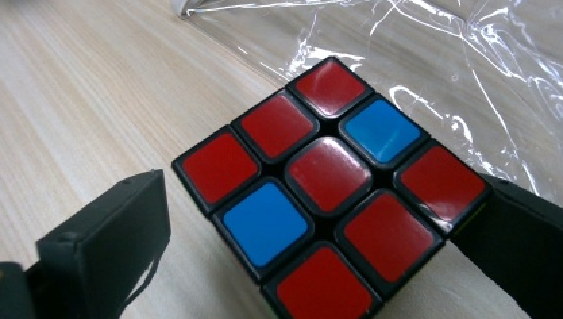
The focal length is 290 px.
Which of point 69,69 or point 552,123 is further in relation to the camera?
point 69,69

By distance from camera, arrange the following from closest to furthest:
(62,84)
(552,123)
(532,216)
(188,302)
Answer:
(532,216) → (188,302) → (552,123) → (62,84)

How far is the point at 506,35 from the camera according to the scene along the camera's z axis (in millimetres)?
162

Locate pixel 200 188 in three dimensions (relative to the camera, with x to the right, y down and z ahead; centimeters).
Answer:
(-1.9, 0.7, 7.1)

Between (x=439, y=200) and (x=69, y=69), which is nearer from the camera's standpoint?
(x=439, y=200)

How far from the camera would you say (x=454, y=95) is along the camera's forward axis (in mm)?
146

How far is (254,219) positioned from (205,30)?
0.485 feet

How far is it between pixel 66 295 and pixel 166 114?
10.9 cm

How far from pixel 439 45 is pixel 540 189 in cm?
8.8

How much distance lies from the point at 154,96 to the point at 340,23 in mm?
114

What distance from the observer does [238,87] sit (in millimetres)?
156

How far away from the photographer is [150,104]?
0.15 m

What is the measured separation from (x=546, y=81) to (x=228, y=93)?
0.532 feet

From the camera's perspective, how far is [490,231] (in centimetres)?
7.3

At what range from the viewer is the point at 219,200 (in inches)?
2.71

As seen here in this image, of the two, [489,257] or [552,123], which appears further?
[552,123]

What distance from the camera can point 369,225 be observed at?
0.213 feet

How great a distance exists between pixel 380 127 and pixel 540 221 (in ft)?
0.13

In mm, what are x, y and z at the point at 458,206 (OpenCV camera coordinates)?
(40, 11, 66)

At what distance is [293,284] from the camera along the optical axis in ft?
0.20

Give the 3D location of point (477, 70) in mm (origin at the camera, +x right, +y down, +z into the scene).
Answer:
(103, -46, 152)

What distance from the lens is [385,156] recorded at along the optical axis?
71mm

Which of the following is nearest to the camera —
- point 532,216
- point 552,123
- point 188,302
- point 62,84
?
point 532,216
